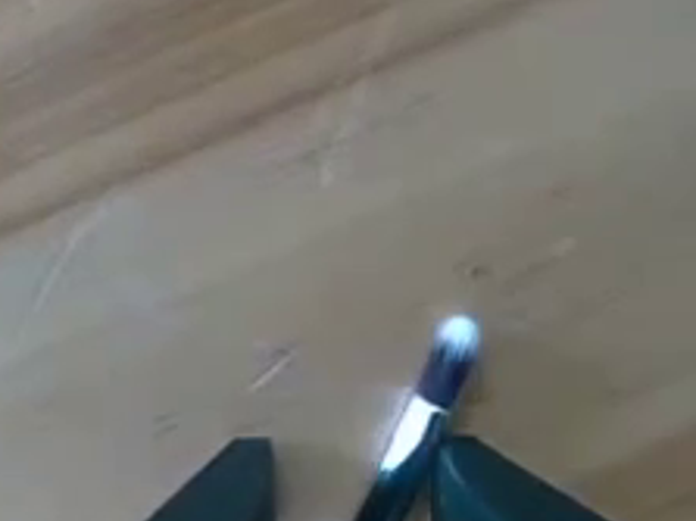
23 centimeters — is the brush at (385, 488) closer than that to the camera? yes
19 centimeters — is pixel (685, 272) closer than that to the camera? yes
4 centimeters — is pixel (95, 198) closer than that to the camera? no
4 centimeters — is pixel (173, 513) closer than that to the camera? no
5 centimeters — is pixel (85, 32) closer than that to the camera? no
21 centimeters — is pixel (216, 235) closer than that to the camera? yes
